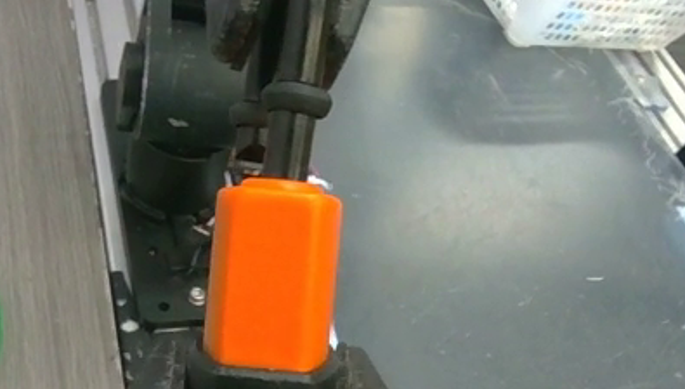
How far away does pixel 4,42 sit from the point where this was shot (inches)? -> It's about 20.9 inches away.
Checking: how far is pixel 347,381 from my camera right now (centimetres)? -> I'd say 11.4 centimetres.
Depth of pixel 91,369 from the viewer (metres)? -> It's about 0.389 metres away.
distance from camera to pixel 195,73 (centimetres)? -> The depth is 36.8 centimetres.
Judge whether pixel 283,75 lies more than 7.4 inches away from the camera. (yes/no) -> no
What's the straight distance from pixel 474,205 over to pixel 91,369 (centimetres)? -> ~30.7 centimetres
